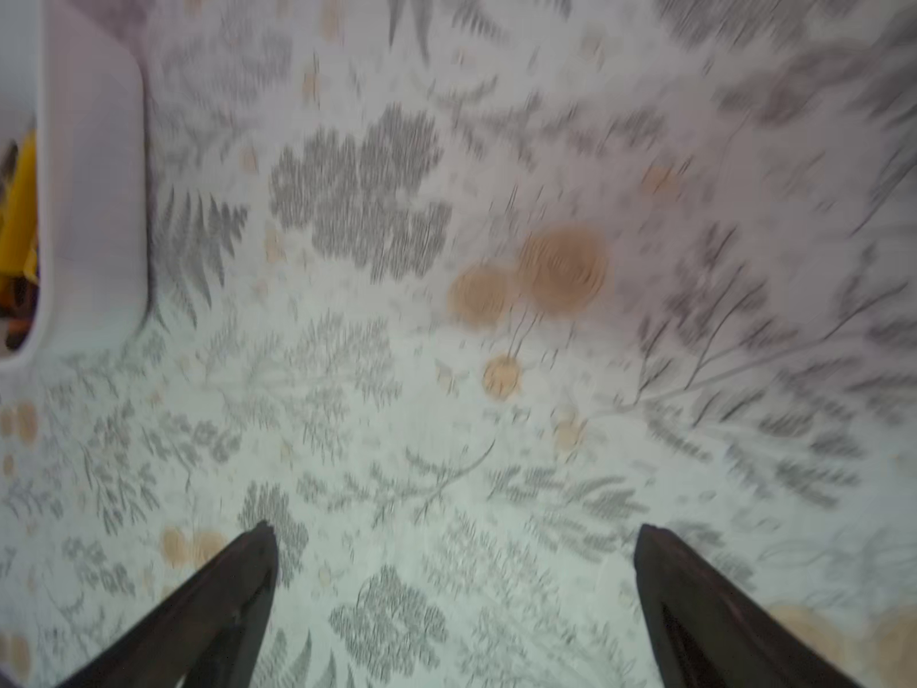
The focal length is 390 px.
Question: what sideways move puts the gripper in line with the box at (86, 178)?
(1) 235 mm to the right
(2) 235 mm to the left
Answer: 2

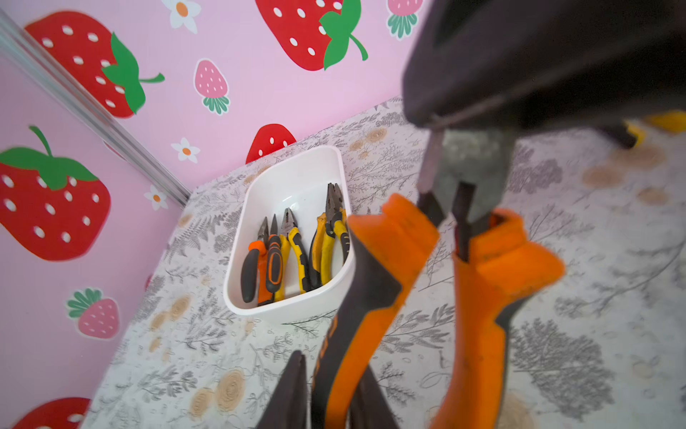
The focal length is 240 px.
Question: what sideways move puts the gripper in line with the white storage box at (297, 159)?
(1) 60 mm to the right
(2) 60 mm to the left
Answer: 2

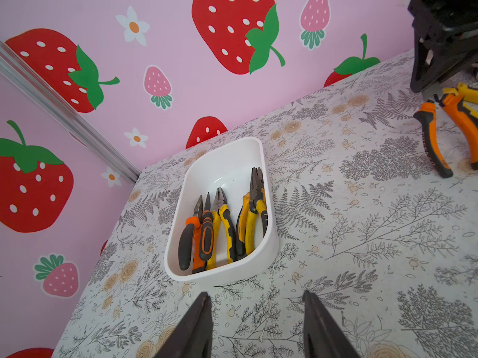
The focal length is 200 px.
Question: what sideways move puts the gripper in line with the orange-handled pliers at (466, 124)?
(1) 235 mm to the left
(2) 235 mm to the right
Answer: 2

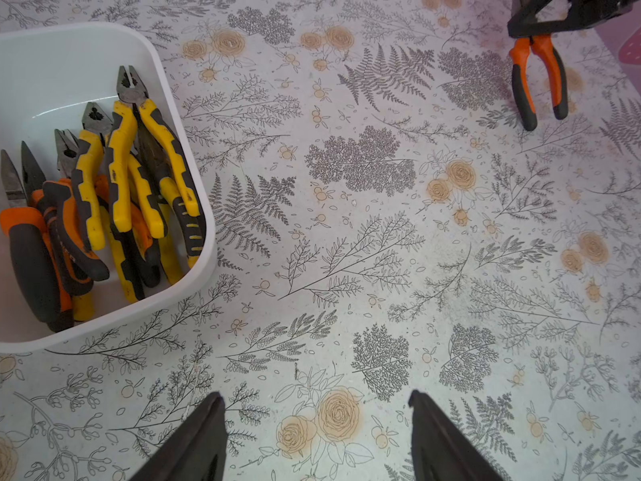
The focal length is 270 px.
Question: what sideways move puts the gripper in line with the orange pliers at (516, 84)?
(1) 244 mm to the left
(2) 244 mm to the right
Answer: 2

